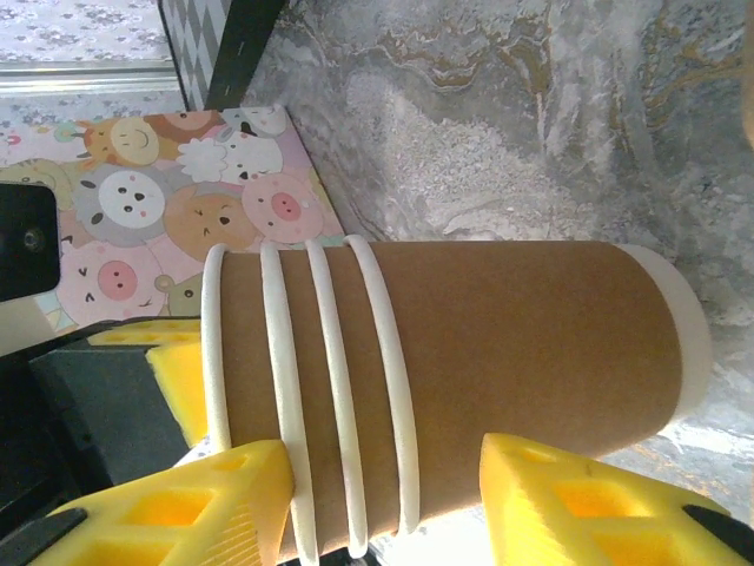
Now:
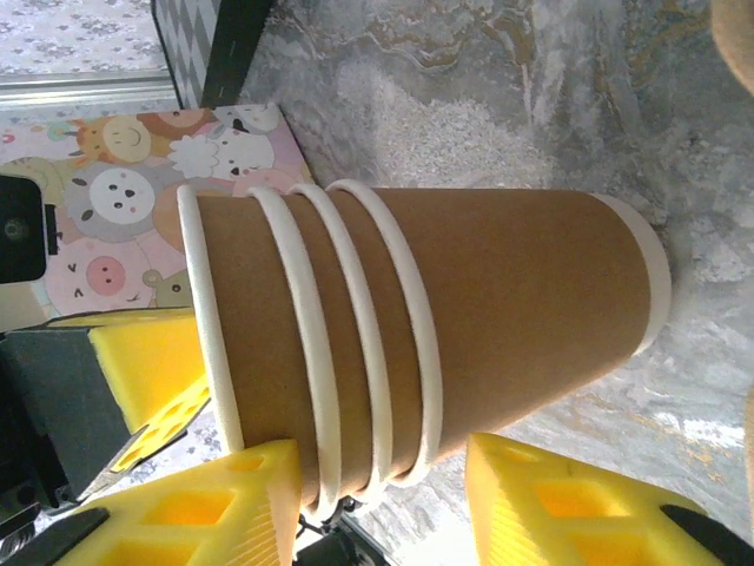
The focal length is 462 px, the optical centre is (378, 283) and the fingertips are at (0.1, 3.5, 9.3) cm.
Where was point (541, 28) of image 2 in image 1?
[558, 60]
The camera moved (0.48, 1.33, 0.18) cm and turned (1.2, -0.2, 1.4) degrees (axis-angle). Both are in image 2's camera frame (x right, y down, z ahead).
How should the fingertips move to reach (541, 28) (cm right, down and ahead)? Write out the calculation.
Match in image 1: (558, 60)
Lens distortion: small
Without the rotation = (558, 60) rotated by (-1.2, 0.2, -1.4) degrees = (553, 67)
Disparity in y = 67 − 28 = 39 px
Pixels from centre = 67 − 283 = -216 px
Depth = (focal length × move down − pixels from centre × move ahead) / disparity = (462 × 1.33 − (-216) × 0.18) / 39 = (614.46 − (-38.88)) / 39 = 653.34 / 39 = 16.8 cm
Right of the camera = (x − centre x) × depth / focal length = (541 − 378) × 16.8 / 462 = 5.9 cm
Down from the camera = (y − centre y) × depth / focal length = (28 − 283) × 16.8 / 462 = -9.3 cm
Offset = (right, down, depth) − fingertips = (5.9, -9.3, 16.8) − (0.1, 3.5, 9.3) = (5.8, -12.8, 7.5) cm
Is that point where the fingertips would close? no
